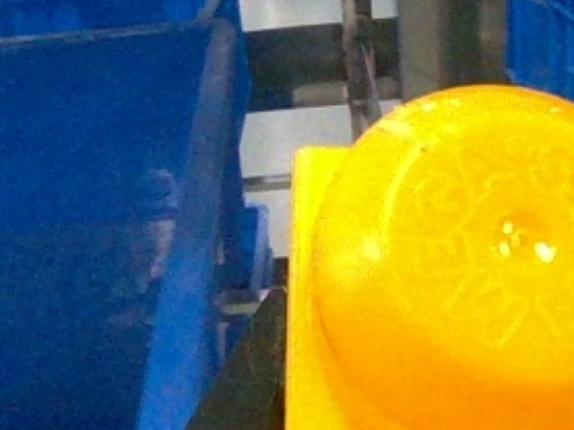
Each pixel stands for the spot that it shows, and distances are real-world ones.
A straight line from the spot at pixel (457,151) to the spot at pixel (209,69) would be 51.3 centimeters long.
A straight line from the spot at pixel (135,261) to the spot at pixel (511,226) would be 62.7 centimeters long.
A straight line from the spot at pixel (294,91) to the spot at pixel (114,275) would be 53.6 centimeters long.
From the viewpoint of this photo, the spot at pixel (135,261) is 67.4 centimeters away.
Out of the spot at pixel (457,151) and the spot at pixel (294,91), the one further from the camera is the spot at pixel (294,91).
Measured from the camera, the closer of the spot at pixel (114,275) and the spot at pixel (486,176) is the spot at pixel (486,176).
